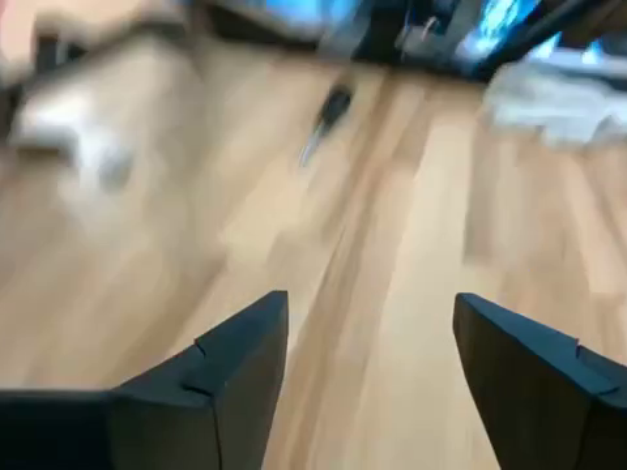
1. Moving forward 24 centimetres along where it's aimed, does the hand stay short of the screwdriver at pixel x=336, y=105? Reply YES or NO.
YES.
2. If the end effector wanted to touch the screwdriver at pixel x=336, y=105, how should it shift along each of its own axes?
Left 0.8 centimetres, up 3.6 centimetres, forward 38.0 centimetres.
